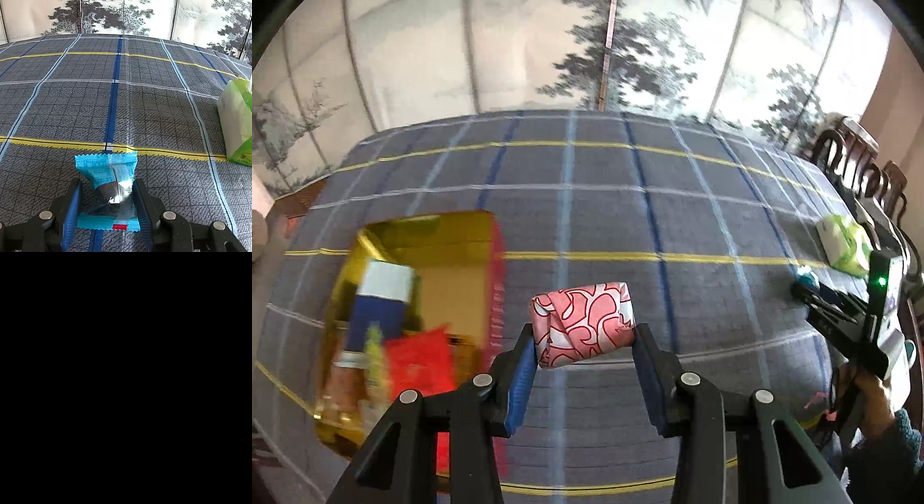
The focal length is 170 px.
**Which is the more faraway one, the spot at (194, 146) or the blue snack packet at pixel (106, 168)?**
The spot at (194, 146)

**Between the spot at (34, 157) and the spot at (32, 63), what's closest to the camera?**
The spot at (34, 157)

**Which of the spot at (225, 37) and the spot at (241, 162) is the camera farther from?**
The spot at (225, 37)

**The spot at (223, 24) is less than 0.37 meters from camera, true?**
No

**How far is the spot at (79, 111) from where the picture was taken? No need to be exact.**
About 0.18 meters

**How far is the blue snack packet at pixel (106, 168) away from the spot at (225, 37)? No need to be exact.**
About 1.10 meters

